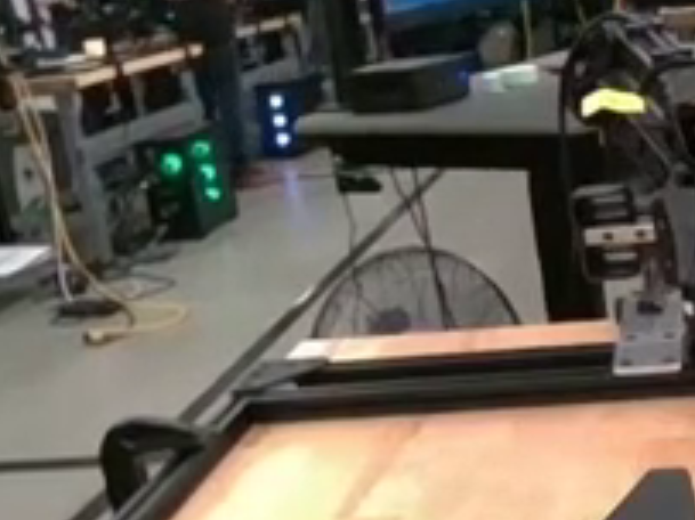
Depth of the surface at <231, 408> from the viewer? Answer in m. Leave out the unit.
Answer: 0.90
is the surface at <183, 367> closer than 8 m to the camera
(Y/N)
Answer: Y
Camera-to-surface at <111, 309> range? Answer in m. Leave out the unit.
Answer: 4.49
